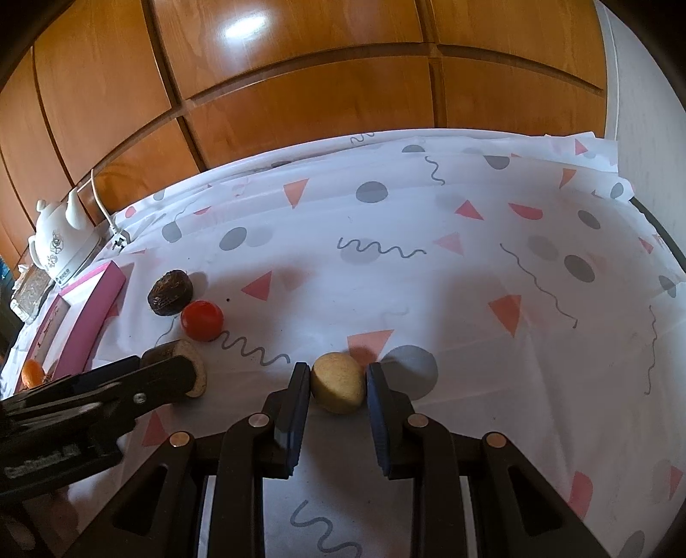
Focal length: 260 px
<question>Could you estimate how far pixel x=463, y=205 is from the camera (centimeters)?</question>
<answer>approx. 20.6 cm</answer>
<question>At what distance from the camera does pixel x=193, y=338 appear (centimeters)?</question>
<answer>approx. 15.6 cm</answer>
<question>Which lies at the greater depth: pixel x=338, y=102 or pixel x=494, y=373?</question>
<answer>pixel x=338, y=102</answer>
